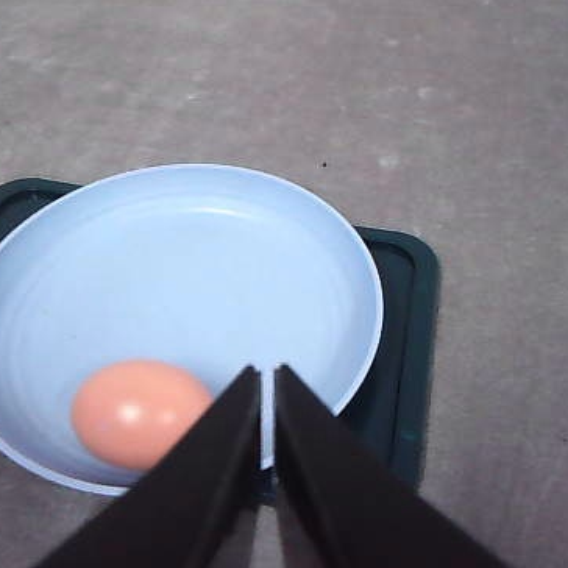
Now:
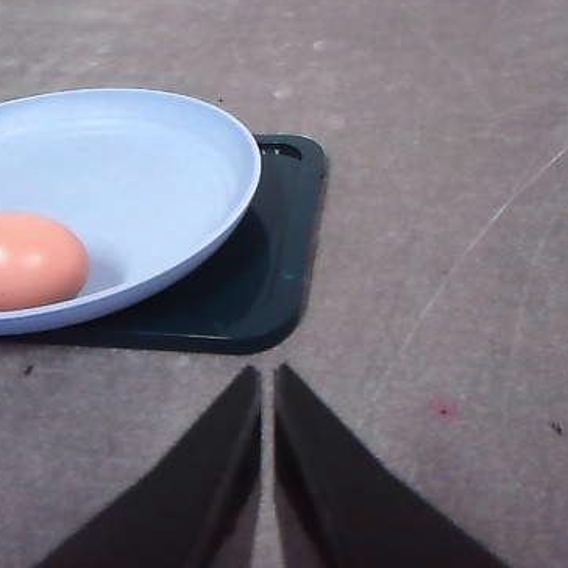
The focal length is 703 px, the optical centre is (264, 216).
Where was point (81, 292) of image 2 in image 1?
hidden
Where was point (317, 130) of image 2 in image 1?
[427, 220]
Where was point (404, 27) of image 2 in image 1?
[517, 76]
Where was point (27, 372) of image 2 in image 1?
hidden
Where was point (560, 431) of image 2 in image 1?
out of view
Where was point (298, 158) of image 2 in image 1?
[411, 267]
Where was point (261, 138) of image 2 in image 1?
[371, 235]
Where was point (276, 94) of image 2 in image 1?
[382, 162]
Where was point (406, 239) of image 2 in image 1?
[524, 388]
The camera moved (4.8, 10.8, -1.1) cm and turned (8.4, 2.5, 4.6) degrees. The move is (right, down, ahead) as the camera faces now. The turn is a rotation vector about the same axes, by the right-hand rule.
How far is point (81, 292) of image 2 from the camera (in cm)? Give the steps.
Match in image 1: hidden, so can't triangulate
Estimated depth: about 30.9 cm
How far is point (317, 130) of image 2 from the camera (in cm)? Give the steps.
Match in image 1: (427, 220)
Lens distortion: small
Corrected for the turn = (427, 220) rotated by (-8.4, -2.5, -4.6) degrees = (400, 311)
Parallax in y = 311 - 130 = 181 px
Pixels from centre = 311 - 216 = 95 px
Depth = (focal length * move down - pixels from centre * move ahead) / parallax = (703 * 10.8 - 95 * (-1.1)) / 181 = (7592.4 - (-104.5)) / 181 = 7696.9 / 181 = 42.5 cm
